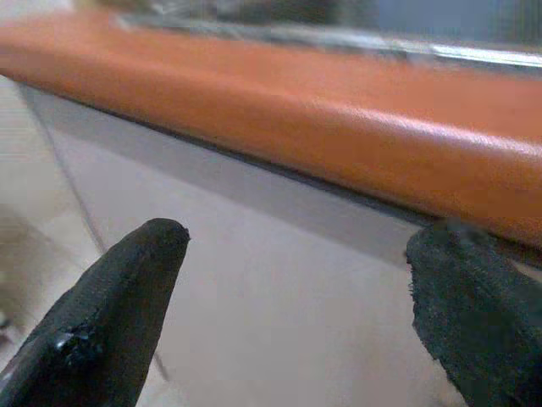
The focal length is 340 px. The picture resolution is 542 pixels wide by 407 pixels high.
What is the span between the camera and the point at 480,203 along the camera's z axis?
12.7cm

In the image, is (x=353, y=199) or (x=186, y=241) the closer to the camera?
(x=186, y=241)

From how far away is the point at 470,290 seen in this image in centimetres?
7.2

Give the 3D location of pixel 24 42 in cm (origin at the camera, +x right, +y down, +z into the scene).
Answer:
(-19.2, -12.3, 26.9)

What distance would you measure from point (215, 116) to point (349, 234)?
0.095 m

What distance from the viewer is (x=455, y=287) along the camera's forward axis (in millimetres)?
76

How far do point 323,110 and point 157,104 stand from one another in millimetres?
109

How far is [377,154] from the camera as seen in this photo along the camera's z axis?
140 millimetres

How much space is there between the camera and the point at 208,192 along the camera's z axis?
0.801 feet

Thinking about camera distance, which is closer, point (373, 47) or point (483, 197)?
point (483, 197)

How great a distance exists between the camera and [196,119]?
0.192 metres

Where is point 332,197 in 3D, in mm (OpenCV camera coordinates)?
(32, -1, 178)

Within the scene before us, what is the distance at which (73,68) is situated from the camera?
242mm

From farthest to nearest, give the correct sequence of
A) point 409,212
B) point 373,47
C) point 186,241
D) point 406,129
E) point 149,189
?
1. point 149,189
2. point 373,47
3. point 409,212
4. point 406,129
5. point 186,241

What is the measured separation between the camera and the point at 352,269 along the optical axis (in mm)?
200

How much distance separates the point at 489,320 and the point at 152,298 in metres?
0.072

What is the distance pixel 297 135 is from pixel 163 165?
139 mm

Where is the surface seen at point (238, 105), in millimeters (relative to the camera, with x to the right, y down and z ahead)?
(-16, -47, 170)

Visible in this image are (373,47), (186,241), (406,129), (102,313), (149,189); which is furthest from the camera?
(149,189)

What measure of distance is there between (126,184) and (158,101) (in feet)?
0.467

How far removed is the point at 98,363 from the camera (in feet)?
0.198

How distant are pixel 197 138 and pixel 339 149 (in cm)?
10.1

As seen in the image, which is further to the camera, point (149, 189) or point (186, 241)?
point (149, 189)
